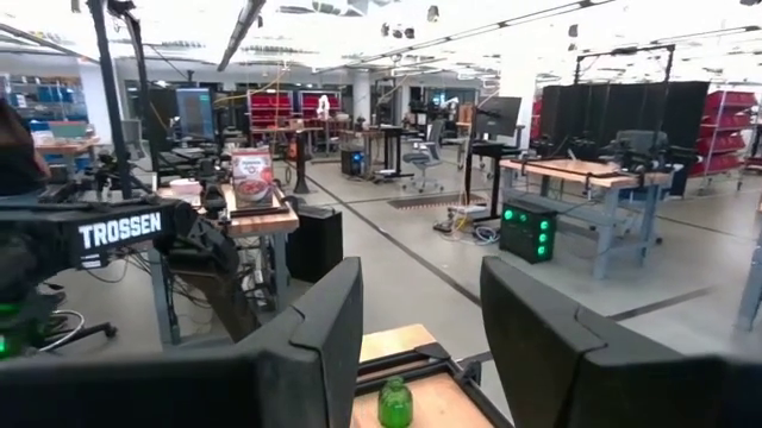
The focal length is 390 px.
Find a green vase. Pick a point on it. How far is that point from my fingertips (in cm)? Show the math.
Where the fingertips would meet: pixel (417, 276), depth ≈ 10.9 cm
Green vase: pixel (395, 397), depth ≈ 68.1 cm
Ahead = object depth − fingertip depth = 68.1 − 10.9 = 57.2 cm
Right of the fingertips ≈ 1.8 cm
Down from the fingertips ≈ 31.4 cm
Straight-line distance = √(ahead² + right² + down²) = √(57.2² + 1.8² + 31.4²) = 65.3 cm
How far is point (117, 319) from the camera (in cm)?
252.8
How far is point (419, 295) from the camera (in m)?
3.030
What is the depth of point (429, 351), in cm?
87.6
